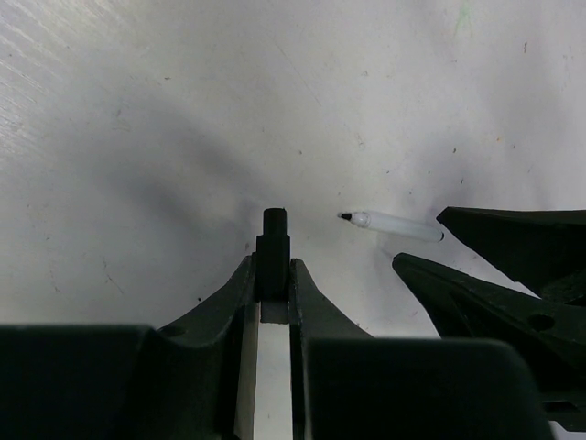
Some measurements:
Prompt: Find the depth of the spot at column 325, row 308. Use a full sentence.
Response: The estimated depth of the spot at column 325, row 308 from the camera is 9.3 centimetres.

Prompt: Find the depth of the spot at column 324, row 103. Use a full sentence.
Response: The estimated depth of the spot at column 324, row 103 from the camera is 16.3 centimetres.

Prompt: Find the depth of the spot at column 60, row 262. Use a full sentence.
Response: The estimated depth of the spot at column 60, row 262 from the camera is 13.3 centimetres.

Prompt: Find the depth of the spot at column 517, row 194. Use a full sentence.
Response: The estimated depth of the spot at column 517, row 194 from the camera is 27.8 centimetres.

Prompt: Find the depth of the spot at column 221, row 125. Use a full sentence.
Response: The estimated depth of the spot at column 221, row 125 from the camera is 14.3 centimetres.

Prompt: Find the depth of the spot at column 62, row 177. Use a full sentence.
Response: The estimated depth of the spot at column 62, row 177 from the camera is 12.3 centimetres.

